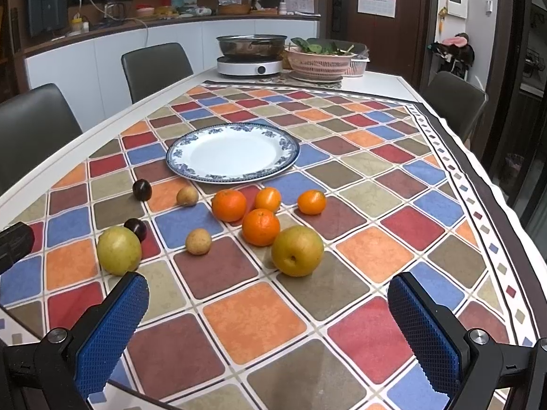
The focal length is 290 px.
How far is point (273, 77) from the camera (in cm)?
102.2
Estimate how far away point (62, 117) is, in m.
0.819
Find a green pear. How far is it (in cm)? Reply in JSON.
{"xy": [119, 250], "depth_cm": 24.8}
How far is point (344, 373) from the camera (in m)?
0.186
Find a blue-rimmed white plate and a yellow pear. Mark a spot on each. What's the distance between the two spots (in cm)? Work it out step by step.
Blue-rimmed white plate: at (179, 158), depth: about 45.2 cm
Yellow pear: at (297, 250), depth: about 25.0 cm
Difference across the image: about 19.7 cm
Depth difference = 45.2 - 25.0 = 20.2 cm
Straight-line distance = sqrt(difference across the image^2 + depth difference^2) = sqrt(19.7^2 + 20.2^2) = 28.2 cm
